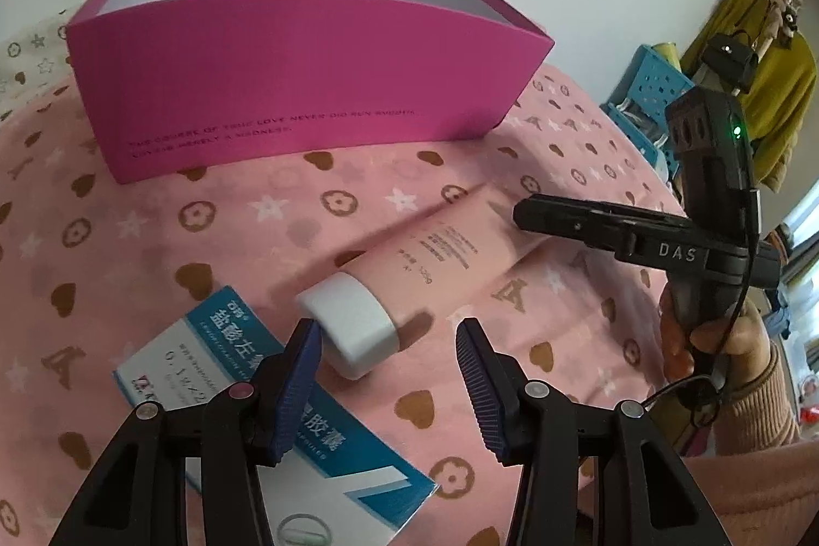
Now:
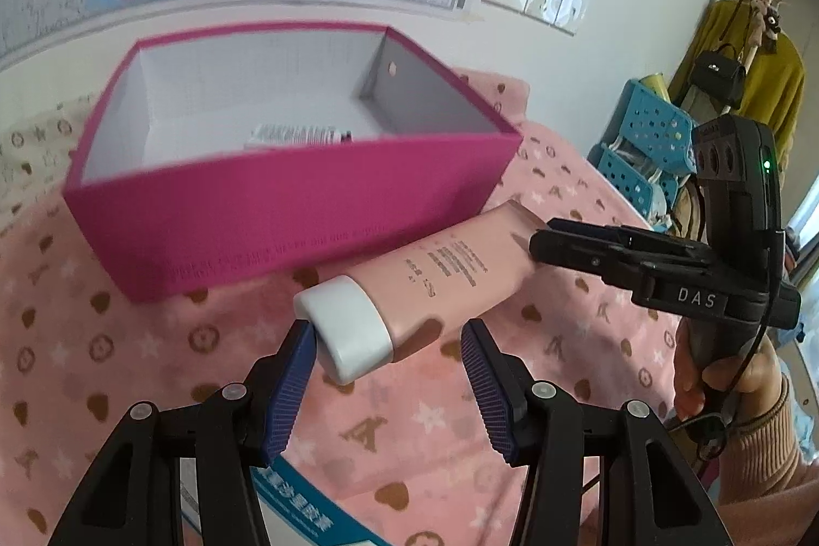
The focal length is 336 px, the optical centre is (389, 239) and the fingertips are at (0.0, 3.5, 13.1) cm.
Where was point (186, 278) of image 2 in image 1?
[182, 152]
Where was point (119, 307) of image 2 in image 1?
[104, 188]
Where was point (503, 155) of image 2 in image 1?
[529, 62]
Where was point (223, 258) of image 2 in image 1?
[227, 126]
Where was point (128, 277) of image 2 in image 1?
[117, 151]
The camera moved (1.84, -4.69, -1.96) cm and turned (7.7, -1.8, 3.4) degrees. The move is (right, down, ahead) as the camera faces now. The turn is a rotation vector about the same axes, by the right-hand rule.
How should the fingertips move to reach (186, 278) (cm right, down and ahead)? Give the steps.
Match in image 1: (182, 152)
Lens distortion: too large to triangulate
Depth ≈ 18.4 cm
Right of the camera ≈ -12.9 cm
Down from the camera ≈ 2.5 cm
From the fingertips = (right, down, depth) - fingertips = (-12.9, 2.5, 18.4) - (0.0, 3.5, 13.1) = (-12.9, -1.0, 5.3) cm
Is that point where the fingertips would close? no
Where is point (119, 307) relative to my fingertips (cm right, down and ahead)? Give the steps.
Match in image 1: (104, 188)
Lens distortion: too large to triangulate
Depth ≈ 17.1 cm
Right of the camera ≈ -18.5 cm
Down from the camera ≈ 4.6 cm
From the fingertips = (right, down, depth) - fingertips = (-18.5, 4.6, 17.1) - (0.0, 3.5, 13.1) = (-18.5, 1.1, 4.0) cm
Is that point where the fingertips would close? no
